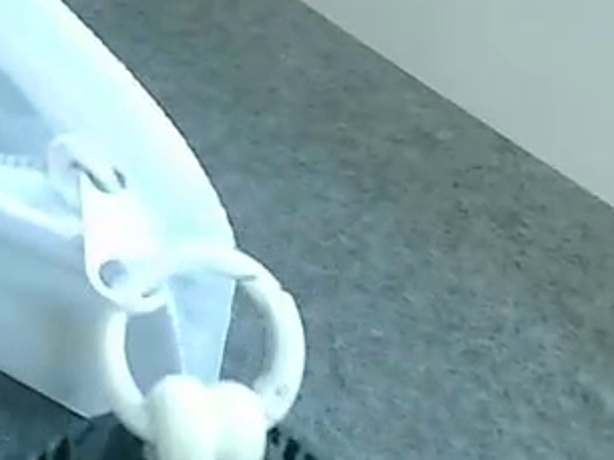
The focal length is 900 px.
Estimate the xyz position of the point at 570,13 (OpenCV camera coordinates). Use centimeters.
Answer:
(12.7, -10.5, 46.0)

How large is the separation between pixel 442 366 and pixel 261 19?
25.6 centimetres

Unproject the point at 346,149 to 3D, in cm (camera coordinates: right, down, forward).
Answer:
(1.9, -3.9, 45.0)

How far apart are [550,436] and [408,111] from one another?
8.13 inches

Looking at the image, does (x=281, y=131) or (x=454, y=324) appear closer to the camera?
(x=454, y=324)

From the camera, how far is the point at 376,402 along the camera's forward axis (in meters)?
0.333

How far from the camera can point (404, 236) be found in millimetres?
411

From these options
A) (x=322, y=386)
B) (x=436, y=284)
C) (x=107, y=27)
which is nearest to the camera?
(x=322, y=386)

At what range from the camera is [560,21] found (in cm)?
46.5

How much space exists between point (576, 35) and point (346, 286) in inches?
7.33

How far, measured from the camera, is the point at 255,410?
11.5 cm

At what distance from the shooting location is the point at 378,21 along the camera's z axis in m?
0.533

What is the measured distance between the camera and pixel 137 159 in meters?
0.122

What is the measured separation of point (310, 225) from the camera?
0.399 metres

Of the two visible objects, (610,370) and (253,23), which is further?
(253,23)

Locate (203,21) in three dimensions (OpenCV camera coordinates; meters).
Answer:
(-0.058, -0.116, 0.506)

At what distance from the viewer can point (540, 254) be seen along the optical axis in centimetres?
43.0

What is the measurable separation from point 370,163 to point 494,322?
10.5 cm

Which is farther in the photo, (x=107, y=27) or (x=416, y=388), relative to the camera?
(x=107, y=27)

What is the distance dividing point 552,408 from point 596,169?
166 millimetres

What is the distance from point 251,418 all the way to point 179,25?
0.410 m

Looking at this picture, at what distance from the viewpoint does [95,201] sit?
0.119 metres

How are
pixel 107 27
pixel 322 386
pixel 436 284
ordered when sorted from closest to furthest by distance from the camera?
1. pixel 322 386
2. pixel 436 284
3. pixel 107 27
